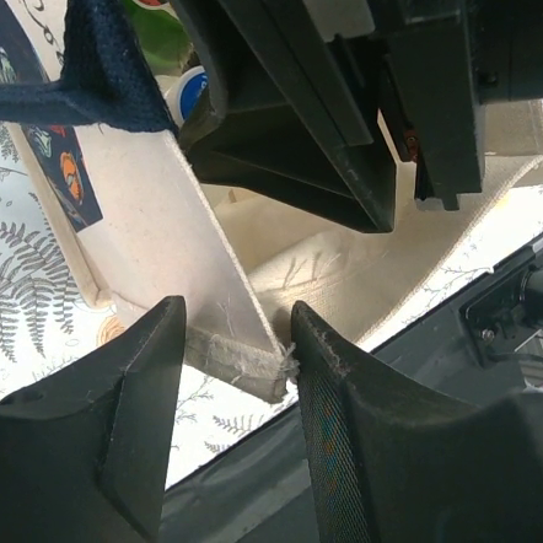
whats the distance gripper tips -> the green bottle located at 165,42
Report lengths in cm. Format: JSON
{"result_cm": 20.2}
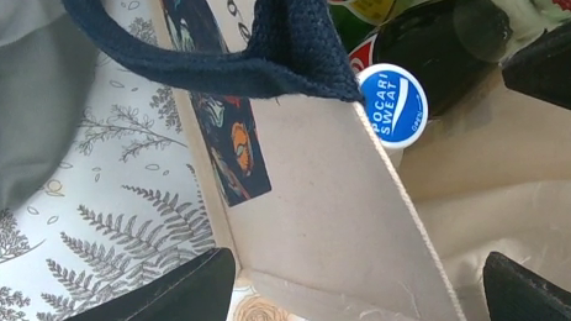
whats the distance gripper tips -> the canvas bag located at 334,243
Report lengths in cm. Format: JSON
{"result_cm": 0.9}
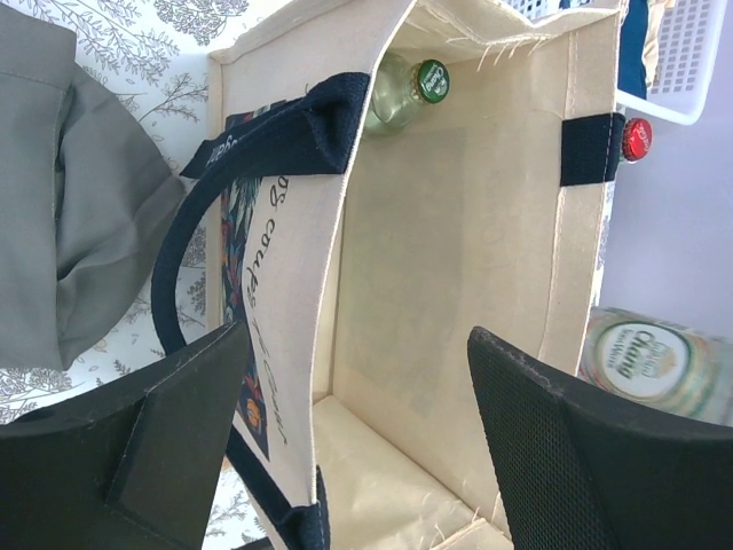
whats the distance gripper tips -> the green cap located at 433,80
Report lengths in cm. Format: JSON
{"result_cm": 20.7}
